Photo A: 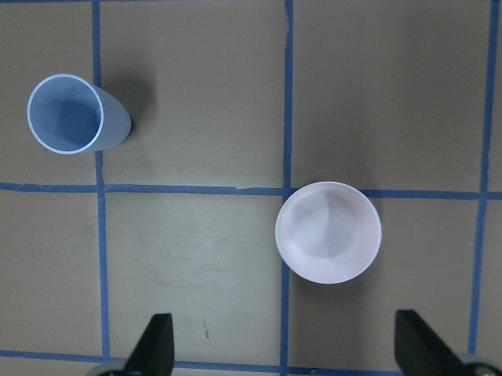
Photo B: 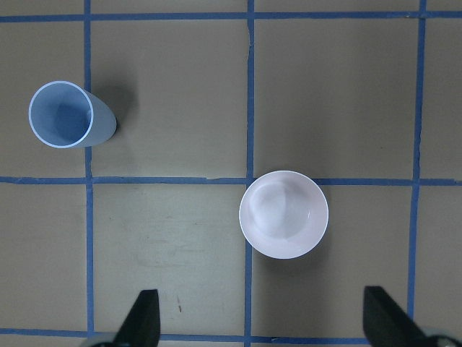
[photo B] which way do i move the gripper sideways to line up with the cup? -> Left
